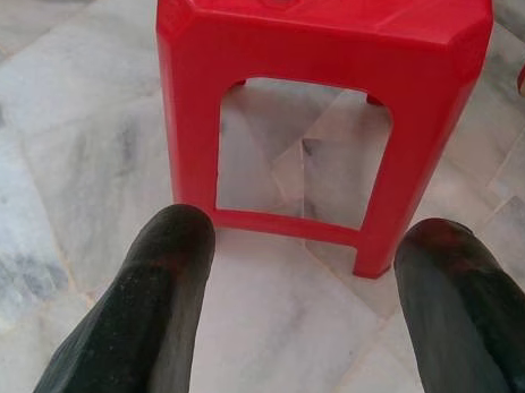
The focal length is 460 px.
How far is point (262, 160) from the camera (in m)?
0.826
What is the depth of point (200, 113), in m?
0.447
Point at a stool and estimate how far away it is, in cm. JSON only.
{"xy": [324, 32], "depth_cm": 34.2}
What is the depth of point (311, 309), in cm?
71.0
